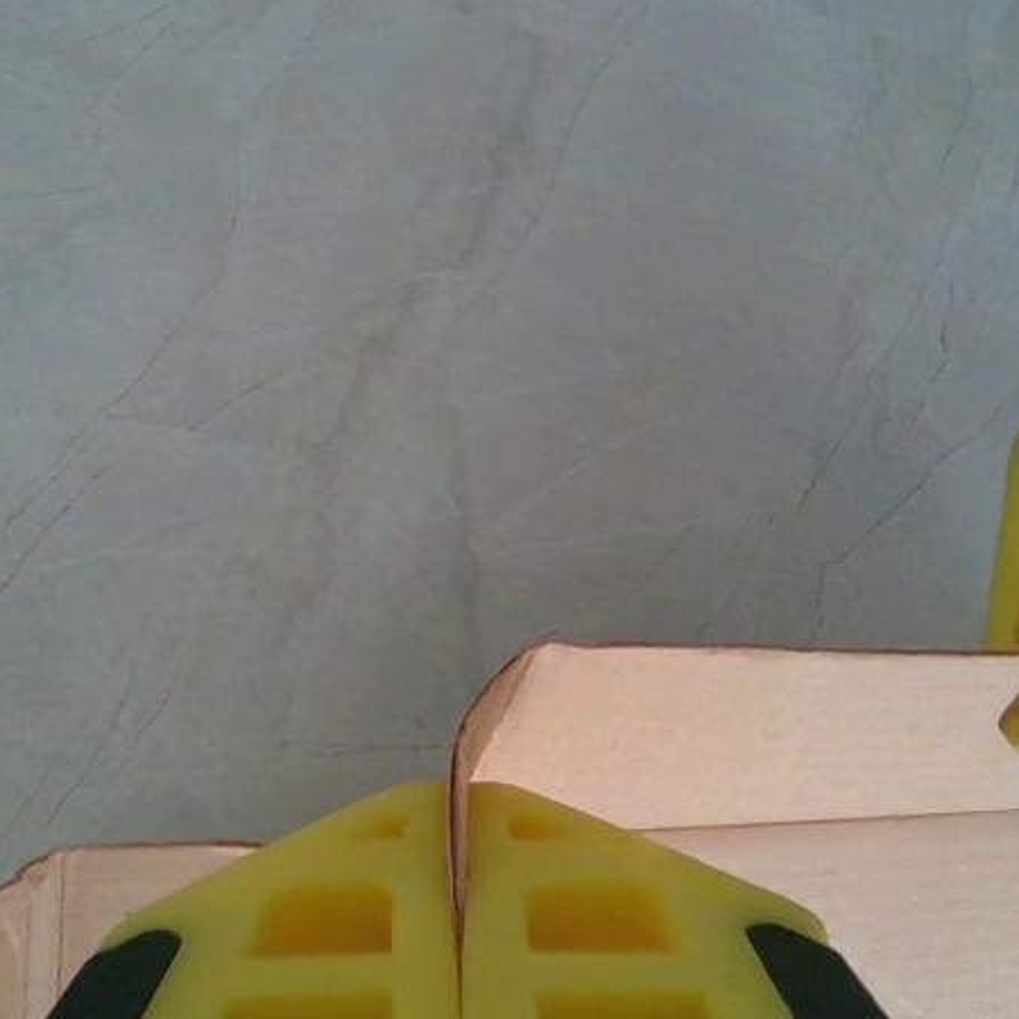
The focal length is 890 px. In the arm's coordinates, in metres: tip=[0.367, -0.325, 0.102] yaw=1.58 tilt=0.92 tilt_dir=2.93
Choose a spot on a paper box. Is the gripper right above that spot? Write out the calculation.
Paper box: pixel (999, 895)
Where the gripper would land: (336, 866)
Error right in the image ≈ 0.111 m
Error up in the image ≈ -0.007 m
Image right, in the arm's axes = (cos(yaw), sin(yaw)) = (cos(1.58), sin(1.58)) = (-0.009, 1.000)
Image up, in the arm's axes = (-sin(yaw), cos(yaw)) = (-1.000, -0.009)
Move = error right * image right + error up * image up = 0.111 * (-0.009, 1.000) + (-0.007) * (-1.000, -0.009) = (0.006, 0.111) m
New position = tip + move = (0.367, -0.325) + (0.006, 0.111) = (0.373, -0.214) m
Distance to move = sqrt(0.006^2 + 0.111^2) = 0.111 m
Lined up (within 0.02 m)? 0.111 >= 0.02, so no
